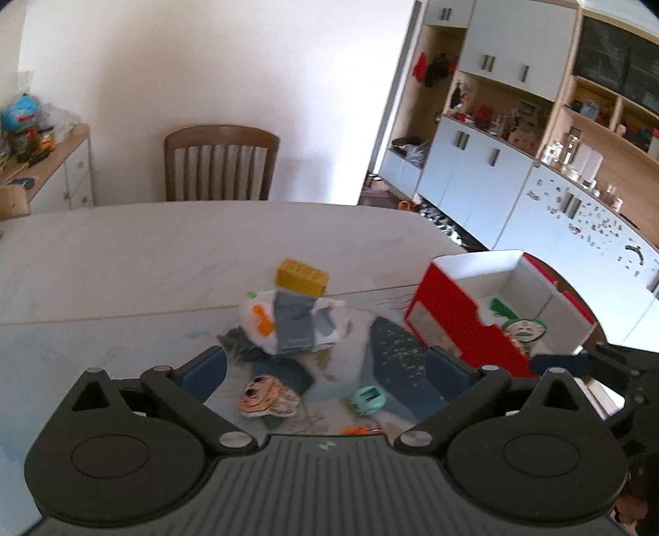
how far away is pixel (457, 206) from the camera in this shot 236.6cm
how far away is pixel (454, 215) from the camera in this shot 240.7cm
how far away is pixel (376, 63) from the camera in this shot 112.2cm
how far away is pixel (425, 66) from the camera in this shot 249.8cm
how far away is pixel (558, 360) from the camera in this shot 17.7cm
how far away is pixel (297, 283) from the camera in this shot 42.8cm
